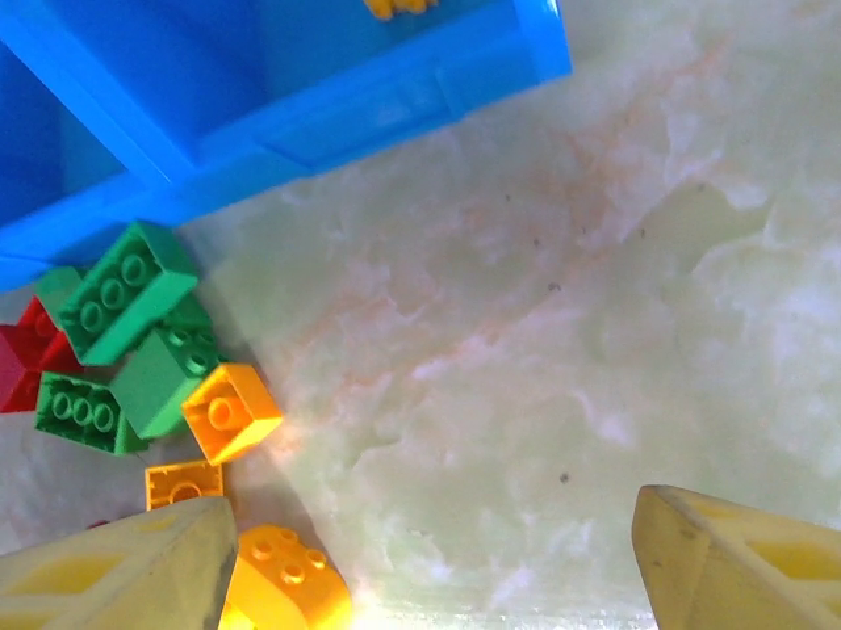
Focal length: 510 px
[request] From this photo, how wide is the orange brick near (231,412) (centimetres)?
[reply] Approximately 3.7 cm
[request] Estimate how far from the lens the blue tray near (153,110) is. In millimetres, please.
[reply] Approximately 183 mm
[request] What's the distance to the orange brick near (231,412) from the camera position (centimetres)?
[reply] Approximately 22.3 cm
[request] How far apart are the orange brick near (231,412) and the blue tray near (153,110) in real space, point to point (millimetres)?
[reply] Approximately 124 mm
